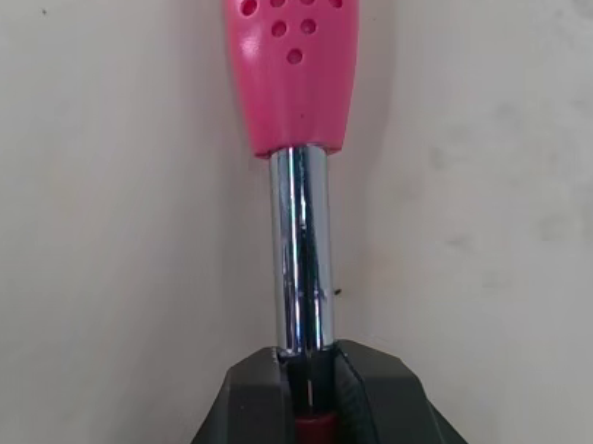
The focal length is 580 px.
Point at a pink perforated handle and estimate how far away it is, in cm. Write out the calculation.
Location: (292, 10)
Edges: (231, 58), (355, 58)
Size in pixels = 355 - 231 = 124 px
Real size: about 2.0 cm
Distance = focal length * real size / size in pixels = 580 * 2.0 / 124 = 9.4 cm
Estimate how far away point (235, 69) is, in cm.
9.5
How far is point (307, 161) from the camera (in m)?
0.092
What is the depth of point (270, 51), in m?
0.090
